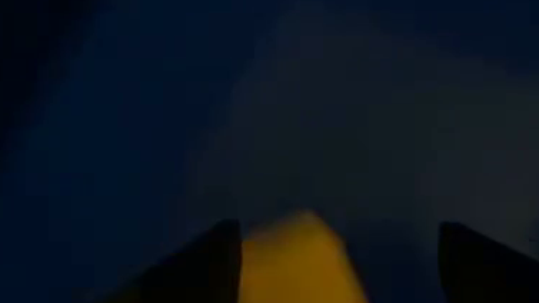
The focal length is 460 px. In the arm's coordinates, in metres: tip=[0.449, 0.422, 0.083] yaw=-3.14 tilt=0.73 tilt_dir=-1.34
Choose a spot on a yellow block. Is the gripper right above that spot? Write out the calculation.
Yellow block: at (299, 292)
Going straight down, the gripper lands at: (360, 263)
Gap right in the picture ~ -0.014 m
Gap up in the picture ~ -0.010 m
Picture right, in the arm's axes = (cos(yaw), sin(yaw)) = (cos(-3.14), sin(-3.14)) = (-1.000, -0.002)
Picture up, in the arm's axes = (-sin(yaw), cos(yaw)) = (0.002, -1.000)
Move = gap right * picture right + gap up * picture up = -0.014 * (-1.000, -0.002) + (-0.010) * (0.002, -1.000) = (0.014, 0.010) m
New position = tip + move = (0.449, 0.422) + (0.014, 0.010) = (0.463, 0.432) m
Distance to move = sqrt(0.014**2 + 0.010**2) = 0.017 m
Lined up (within 0.02 m)? 0.017 < 0.02, so yes
